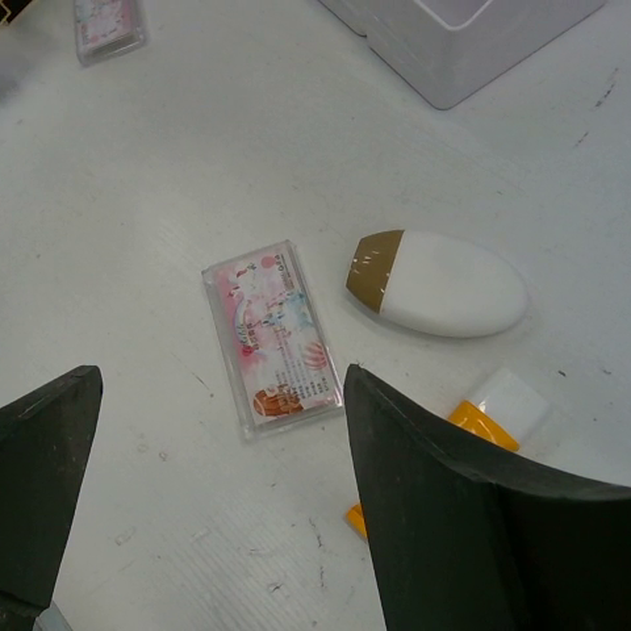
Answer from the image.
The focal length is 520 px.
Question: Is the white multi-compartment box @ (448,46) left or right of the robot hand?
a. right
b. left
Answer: a.

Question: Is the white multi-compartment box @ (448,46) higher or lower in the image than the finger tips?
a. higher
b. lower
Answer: a.

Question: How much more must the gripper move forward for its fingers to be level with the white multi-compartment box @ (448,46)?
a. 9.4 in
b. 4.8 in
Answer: a.

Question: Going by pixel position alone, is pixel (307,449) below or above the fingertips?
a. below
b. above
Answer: a.

